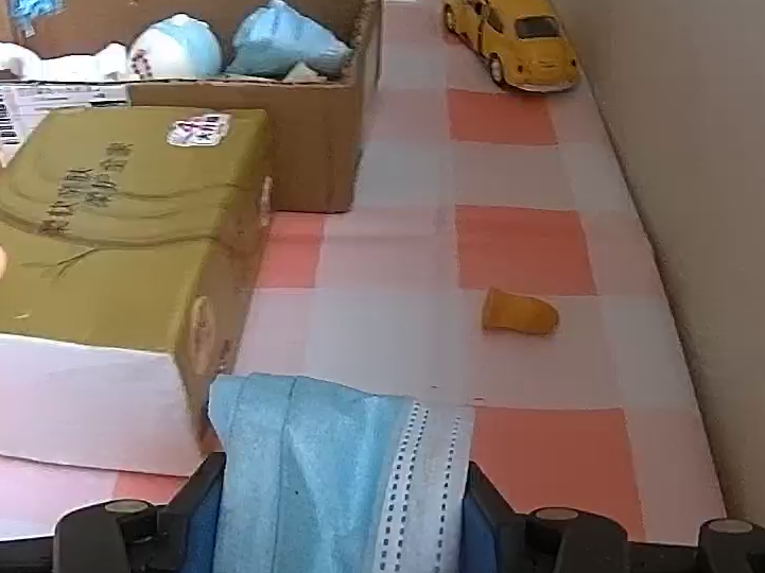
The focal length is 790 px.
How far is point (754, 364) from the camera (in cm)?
23.1
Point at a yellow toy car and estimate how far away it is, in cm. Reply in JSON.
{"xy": [516, 32], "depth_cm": 41.6}
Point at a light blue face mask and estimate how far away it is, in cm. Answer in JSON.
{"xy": [345, 486], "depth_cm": 12.4}
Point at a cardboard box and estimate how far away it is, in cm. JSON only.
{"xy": [73, 328], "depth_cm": 21.1}
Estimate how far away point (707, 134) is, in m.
0.273
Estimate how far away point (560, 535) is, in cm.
9.4
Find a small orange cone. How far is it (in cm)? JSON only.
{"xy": [504, 309], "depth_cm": 28.4}
